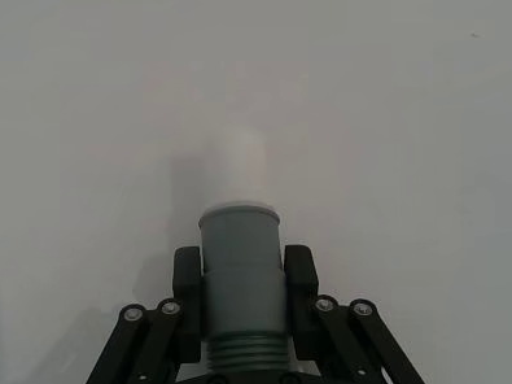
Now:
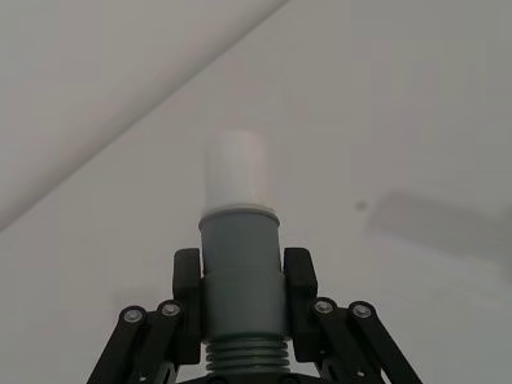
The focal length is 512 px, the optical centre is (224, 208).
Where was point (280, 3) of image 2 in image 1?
out of view
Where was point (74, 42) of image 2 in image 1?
out of view
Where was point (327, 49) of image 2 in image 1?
out of view
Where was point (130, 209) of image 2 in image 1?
out of view
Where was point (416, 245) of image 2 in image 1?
out of view
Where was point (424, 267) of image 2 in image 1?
out of view
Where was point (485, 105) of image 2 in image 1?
out of view
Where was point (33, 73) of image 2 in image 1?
out of view
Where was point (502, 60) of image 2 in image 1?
out of view
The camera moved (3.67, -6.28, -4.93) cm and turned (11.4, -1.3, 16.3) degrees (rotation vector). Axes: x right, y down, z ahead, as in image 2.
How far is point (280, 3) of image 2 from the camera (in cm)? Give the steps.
Same point in image 1: out of view, so can't triangulate
Estimated depth ≈ 40.1 cm
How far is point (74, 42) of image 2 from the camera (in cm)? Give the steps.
Same point in image 1: out of view, so can't triangulate
Estimated depth ≈ 30.1 cm
